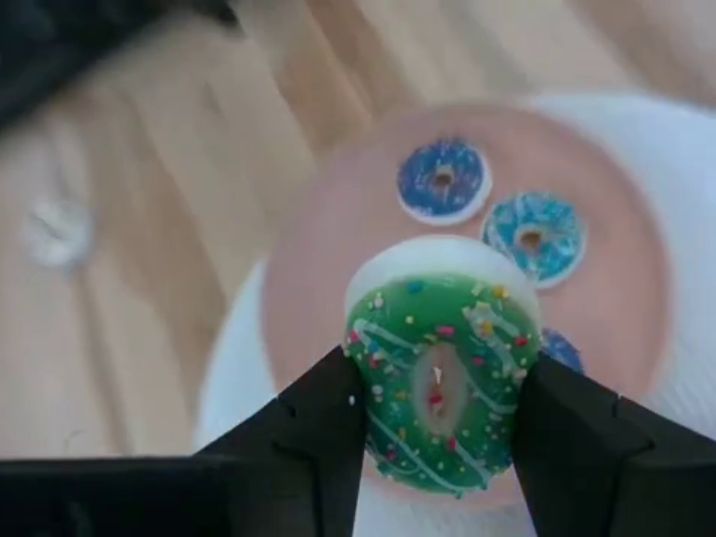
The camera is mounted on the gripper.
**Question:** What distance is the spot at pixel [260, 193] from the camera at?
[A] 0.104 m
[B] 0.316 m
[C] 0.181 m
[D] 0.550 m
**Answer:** B

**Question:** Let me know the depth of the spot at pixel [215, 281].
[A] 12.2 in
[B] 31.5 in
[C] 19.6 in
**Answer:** A

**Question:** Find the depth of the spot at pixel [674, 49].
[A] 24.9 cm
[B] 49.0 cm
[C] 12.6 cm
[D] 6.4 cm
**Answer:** A

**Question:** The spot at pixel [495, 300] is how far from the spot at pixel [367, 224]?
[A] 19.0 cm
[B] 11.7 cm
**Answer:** A

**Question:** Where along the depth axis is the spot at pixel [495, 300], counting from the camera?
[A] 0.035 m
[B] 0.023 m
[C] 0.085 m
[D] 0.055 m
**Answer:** C

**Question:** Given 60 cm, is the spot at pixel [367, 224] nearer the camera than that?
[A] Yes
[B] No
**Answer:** A

